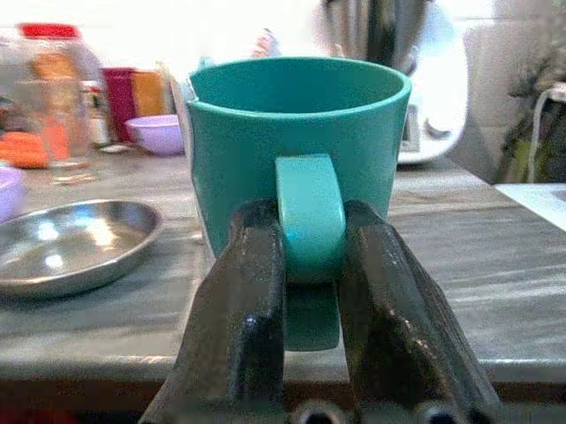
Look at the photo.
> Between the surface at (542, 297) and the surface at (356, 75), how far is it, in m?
0.241 metres
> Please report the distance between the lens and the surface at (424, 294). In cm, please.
6.2 centimetres
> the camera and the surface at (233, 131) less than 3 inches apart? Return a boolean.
false
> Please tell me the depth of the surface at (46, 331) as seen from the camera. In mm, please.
242 millimetres
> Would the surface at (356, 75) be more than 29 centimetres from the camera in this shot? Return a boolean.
false
